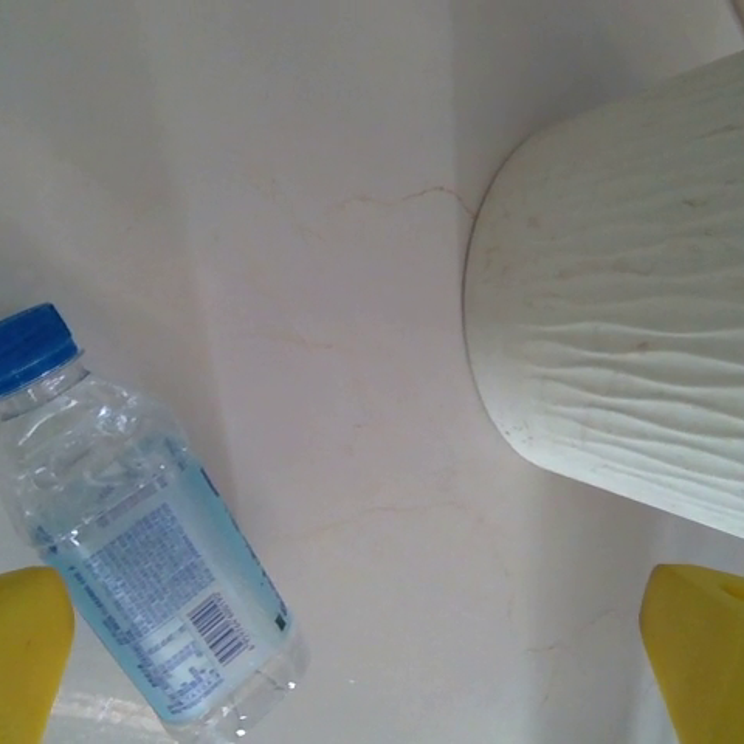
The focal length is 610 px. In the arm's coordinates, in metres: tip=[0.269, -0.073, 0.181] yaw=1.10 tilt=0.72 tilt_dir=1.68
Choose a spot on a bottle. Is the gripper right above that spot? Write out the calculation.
Bottle: at (104, 489)
Spot straight below the gripper: (133, 462)
Offset right in the image ~ -0.009 m
Offset up in the image ~ -0.007 m
Image right, in the arm's axes = (cos(yaw), sin(yaw)) = (cos(1.10), sin(1.10)) = (0.454, 0.891)
Image up, in the arm's axes = (-sin(yaw), cos(yaw)) = (-0.891, 0.454)
Move = offset right * image right + offset up * image up = -0.009 * (0.454, 0.891) + (-0.007) * (-0.891, 0.454) = (0.002, -0.011) m
New position = tip + move = (0.269, -0.073) + (0.002, -0.011) = (0.271, -0.084) m
Distance to move = sqrt(0.002**2 + (-0.011)**2) = 0.011 m
Lined up (within 0.02 m)? 0.011 < 0.02, so yes
